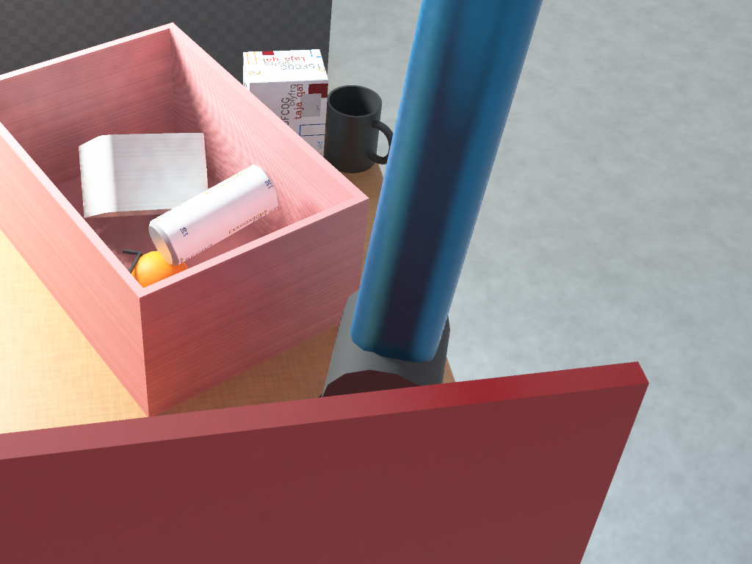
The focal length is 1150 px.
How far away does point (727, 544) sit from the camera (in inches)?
85.21

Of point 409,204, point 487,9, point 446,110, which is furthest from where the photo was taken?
point 409,204

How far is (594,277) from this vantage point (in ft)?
8.768

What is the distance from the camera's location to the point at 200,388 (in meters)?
1.164

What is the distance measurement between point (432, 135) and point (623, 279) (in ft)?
6.323

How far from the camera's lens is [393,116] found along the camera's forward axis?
3064 mm

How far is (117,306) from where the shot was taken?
1083mm

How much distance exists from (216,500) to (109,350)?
16.92 inches

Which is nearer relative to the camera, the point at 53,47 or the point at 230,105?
the point at 230,105

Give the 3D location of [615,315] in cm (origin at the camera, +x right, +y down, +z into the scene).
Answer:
(54.0, 7.5, 258.6)

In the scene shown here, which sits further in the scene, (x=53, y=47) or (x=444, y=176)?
(x=53, y=47)

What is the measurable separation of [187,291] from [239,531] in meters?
0.319

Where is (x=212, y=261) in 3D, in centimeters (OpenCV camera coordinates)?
(-15.2, -1.9, 106.4)

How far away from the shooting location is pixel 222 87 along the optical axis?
1.294 m

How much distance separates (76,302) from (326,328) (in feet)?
0.866

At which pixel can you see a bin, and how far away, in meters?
(141,173), 1.216 meters

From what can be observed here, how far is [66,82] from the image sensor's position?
1.296 m

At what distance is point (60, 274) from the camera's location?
119.3 cm
